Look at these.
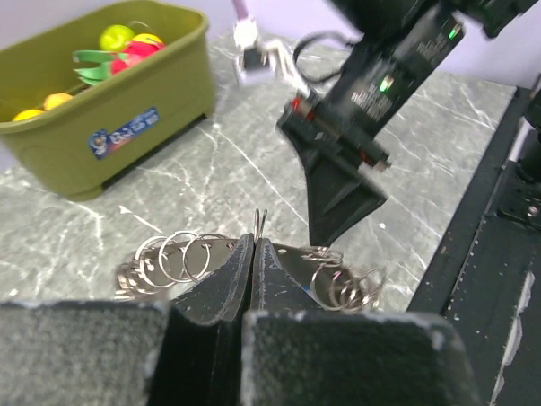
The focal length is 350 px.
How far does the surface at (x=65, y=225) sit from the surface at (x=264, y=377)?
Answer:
The distance is about 59.7 cm.
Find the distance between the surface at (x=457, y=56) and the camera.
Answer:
Depth: 71.9 cm.
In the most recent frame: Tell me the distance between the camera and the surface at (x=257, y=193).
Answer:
Estimated at 53.7 cm.
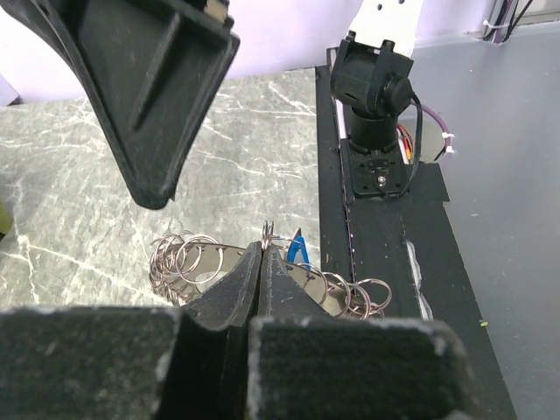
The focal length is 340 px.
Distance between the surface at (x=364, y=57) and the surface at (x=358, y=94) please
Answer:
It comes to 3.9 cm.
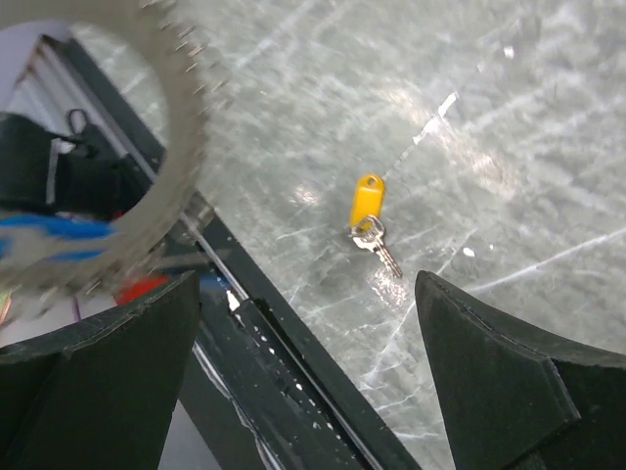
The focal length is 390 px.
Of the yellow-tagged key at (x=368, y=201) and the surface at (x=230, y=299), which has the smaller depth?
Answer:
The yellow-tagged key at (x=368, y=201) is closest.
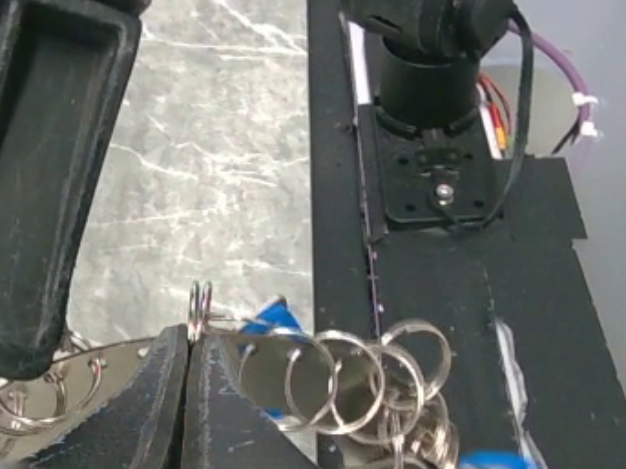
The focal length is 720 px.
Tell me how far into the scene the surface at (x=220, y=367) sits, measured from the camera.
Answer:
Approximately 11.7 cm.
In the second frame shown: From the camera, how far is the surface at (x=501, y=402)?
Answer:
About 28.2 cm from the camera.
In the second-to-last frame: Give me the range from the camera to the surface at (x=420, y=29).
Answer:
29.7 cm from the camera.
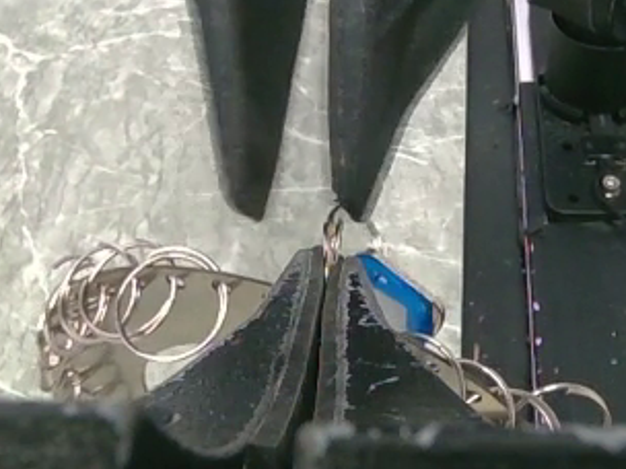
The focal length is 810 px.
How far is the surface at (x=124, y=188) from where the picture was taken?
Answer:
It's roughly 50.8 cm from the lens.
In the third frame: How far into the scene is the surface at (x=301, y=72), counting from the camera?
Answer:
The depth is 34.4 cm.
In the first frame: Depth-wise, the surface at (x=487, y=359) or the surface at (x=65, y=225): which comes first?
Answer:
The nearer one is the surface at (x=487, y=359).
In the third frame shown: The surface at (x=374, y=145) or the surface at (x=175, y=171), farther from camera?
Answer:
The surface at (x=374, y=145), I'd say.
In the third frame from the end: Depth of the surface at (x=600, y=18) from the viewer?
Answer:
The camera is 24.3 cm from the surface at (x=600, y=18).
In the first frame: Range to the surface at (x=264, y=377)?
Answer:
The surface at (x=264, y=377) sits about 3.0 cm away.
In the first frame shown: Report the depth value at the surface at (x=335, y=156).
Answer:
Roughly 25.7 cm.
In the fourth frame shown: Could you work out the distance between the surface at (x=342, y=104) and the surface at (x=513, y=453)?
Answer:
I'd say 27.6 cm.
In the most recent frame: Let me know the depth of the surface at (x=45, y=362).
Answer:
42.9 cm, roughly.
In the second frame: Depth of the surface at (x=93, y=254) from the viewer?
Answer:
Its depth is about 45.4 cm.
